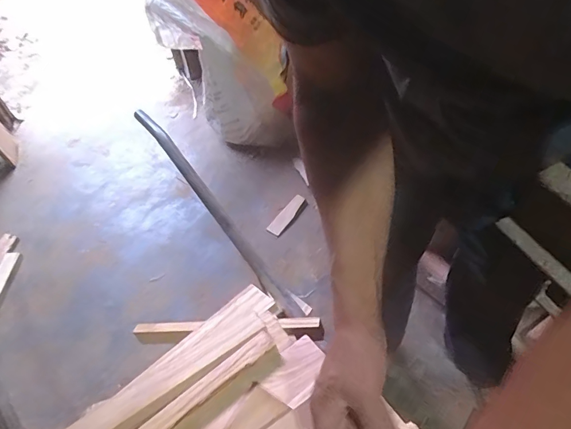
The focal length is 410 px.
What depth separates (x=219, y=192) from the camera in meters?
1.624

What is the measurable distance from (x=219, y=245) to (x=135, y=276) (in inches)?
11.75

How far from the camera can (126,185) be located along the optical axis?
1720mm

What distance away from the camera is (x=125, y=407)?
24.65 inches

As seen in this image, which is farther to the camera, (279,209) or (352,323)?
(279,209)

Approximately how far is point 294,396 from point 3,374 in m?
0.908

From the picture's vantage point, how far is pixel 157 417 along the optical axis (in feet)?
1.952

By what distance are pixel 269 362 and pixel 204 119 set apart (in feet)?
4.786

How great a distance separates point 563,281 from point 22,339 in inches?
50.05

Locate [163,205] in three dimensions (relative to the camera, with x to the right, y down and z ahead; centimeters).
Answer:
(-47.7, -3.5, 159.6)

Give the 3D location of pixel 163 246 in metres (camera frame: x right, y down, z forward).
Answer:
(-0.434, 0.113, 1.457)

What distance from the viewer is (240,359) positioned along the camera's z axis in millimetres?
640

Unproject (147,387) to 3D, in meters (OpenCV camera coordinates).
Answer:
(-0.220, 0.277, 0.653)

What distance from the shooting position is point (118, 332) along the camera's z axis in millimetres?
1259

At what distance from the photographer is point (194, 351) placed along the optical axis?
2.305 feet

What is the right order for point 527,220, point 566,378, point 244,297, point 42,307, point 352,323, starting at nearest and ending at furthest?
point 566,378 < point 352,323 < point 527,220 < point 244,297 < point 42,307

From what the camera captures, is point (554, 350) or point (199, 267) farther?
point (199, 267)

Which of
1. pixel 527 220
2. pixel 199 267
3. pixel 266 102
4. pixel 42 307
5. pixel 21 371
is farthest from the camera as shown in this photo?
pixel 266 102

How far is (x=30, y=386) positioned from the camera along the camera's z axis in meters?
1.091

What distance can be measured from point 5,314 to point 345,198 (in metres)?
1.411

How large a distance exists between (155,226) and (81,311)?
0.393 meters

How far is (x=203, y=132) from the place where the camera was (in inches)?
72.88

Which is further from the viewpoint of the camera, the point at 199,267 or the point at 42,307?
the point at 199,267
